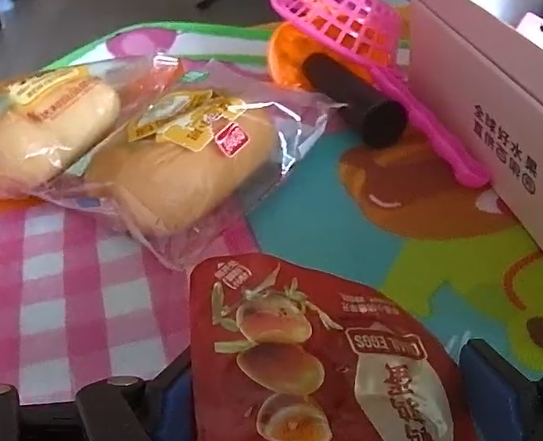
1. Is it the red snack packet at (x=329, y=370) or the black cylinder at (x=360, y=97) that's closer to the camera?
the red snack packet
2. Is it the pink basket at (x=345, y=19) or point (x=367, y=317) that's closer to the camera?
point (x=367, y=317)
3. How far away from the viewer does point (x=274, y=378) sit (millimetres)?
122 mm
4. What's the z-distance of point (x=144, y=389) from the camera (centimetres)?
10.1 cm
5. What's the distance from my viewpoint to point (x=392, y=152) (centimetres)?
25.1 cm
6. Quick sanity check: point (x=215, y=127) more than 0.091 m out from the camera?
yes
